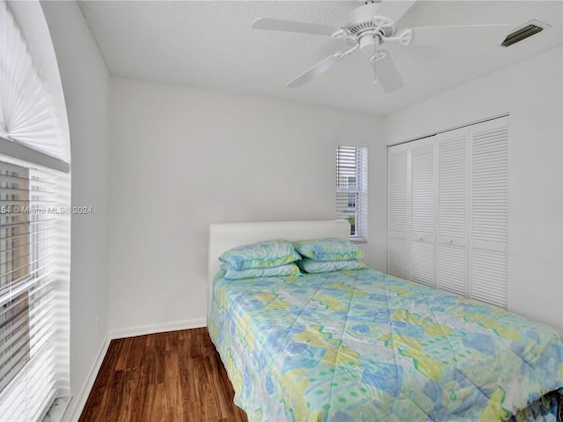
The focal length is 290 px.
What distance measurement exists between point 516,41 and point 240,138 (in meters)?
2.46

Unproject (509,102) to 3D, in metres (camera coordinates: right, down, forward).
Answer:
(1.98, -0.94, 2.55)

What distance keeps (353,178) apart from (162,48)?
258 cm

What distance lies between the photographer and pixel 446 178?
10.3 feet

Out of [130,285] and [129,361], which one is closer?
[129,361]

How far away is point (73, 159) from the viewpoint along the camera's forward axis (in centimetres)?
166

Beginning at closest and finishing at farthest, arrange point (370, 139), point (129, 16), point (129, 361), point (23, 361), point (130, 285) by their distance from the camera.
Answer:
1. point (23, 361)
2. point (129, 16)
3. point (129, 361)
4. point (130, 285)
5. point (370, 139)

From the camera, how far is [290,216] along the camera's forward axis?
11.3 feet

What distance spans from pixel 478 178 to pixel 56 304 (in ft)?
11.2

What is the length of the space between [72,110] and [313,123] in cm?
250

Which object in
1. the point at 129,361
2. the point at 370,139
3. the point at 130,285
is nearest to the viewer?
the point at 129,361

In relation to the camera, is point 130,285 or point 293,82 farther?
point 130,285

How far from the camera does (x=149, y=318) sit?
2876 millimetres

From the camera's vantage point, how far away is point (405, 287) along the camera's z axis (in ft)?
7.36

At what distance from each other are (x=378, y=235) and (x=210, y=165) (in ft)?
7.65

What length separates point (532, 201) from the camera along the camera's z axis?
7.84 ft

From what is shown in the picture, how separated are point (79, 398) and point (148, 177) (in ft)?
5.98

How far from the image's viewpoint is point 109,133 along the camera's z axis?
2.72 metres

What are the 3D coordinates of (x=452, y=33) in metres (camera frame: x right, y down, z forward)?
(0.91, -0.94, 1.56)

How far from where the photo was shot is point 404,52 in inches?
91.4

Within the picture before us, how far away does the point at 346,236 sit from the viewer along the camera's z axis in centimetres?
342

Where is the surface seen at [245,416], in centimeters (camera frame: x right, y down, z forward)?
(-22, 124, 178)
